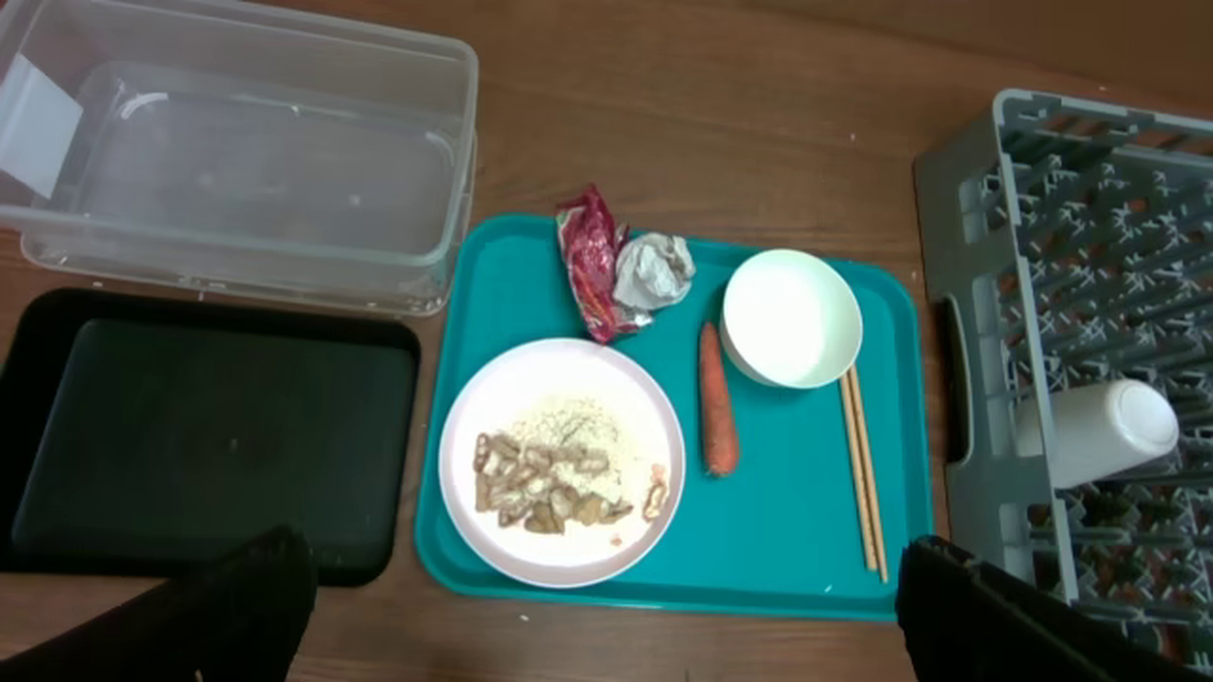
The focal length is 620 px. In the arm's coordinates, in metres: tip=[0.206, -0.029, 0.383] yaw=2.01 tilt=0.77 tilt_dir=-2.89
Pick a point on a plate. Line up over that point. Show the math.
Plate: at (558, 366)
Going straight down, the gripper lands at: (511, 537)
Error right in the image ≈ 0.029 m
Error up in the image ≈ 0.131 m
Image right, in the arm's axes = (cos(yaw), sin(yaw)) = (cos(2.01), sin(2.01)) = (-0.425, 0.905)
Image up, in the arm's axes = (-sin(yaw), cos(yaw)) = (-0.905, -0.425)
Move = error right · image right + error up · image up = 0.029 · (-0.425, 0.905) + 0.131 · (-0.905, -0.425) = (-0.131, -0.029) m
Target = tip + move = (0.206, -0.029) + (-0.131, -0.029) = (0.075, -0.058) m
Distance to move = √((-0.131)² + (-0.029)²) = 0.134 m
Lined up before the move (within 0.02 m)? 0.134 ≥ 0.02, so no
